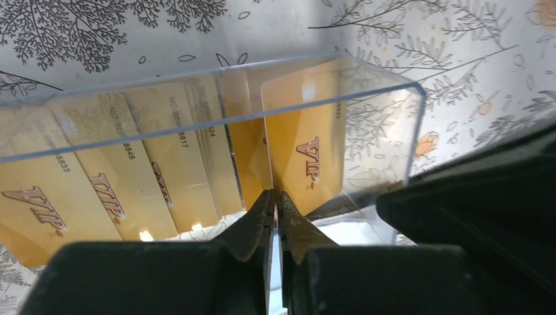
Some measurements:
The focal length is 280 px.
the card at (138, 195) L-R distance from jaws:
3 in left
